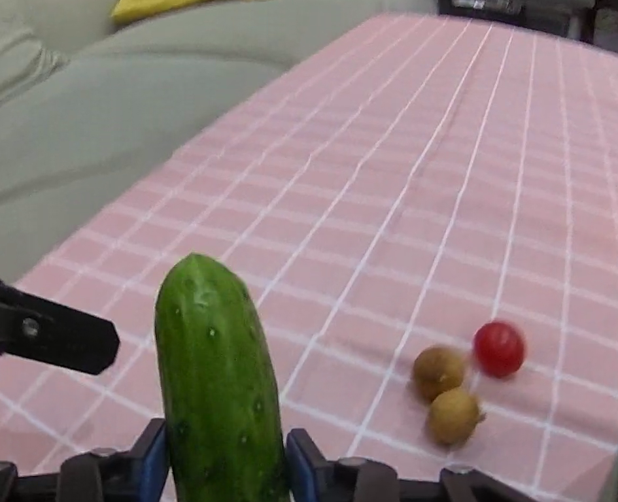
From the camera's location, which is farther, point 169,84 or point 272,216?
point 169,84

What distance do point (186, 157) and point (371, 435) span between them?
0.356 metres

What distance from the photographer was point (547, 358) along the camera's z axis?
0.262 metres

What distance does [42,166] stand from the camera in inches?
20.43

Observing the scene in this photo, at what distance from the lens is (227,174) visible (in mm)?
450

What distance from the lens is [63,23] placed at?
1.053 metres

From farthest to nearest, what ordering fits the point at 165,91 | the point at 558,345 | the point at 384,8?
the point at 384,8 → the point at 165,91 → the point at 558,345

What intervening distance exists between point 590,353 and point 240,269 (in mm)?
241

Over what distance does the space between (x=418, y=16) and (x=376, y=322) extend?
89.8 cm

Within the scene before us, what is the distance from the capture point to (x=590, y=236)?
349 mm

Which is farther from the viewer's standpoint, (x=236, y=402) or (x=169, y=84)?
(x=169, y=84)

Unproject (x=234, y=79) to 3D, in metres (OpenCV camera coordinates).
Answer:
(-0.106, -0.264, 0.710)

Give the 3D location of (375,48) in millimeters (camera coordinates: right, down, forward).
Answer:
(119, -340, 765)

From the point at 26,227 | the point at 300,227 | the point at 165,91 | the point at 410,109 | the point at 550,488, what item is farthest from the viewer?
the point at 165,91

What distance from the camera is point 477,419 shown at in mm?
220

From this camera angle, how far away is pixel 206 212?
1.315 ft

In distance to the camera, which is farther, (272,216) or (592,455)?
(272,216)

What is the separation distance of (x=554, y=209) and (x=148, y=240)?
0.339 meters

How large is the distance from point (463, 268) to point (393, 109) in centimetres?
27.7

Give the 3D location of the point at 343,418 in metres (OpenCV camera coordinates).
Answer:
(0.019, 0.085, 0.241)

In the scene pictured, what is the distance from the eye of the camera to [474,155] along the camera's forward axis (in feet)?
1.473

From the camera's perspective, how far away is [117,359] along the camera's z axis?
0.915ft

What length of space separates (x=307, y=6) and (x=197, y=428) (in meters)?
1.115
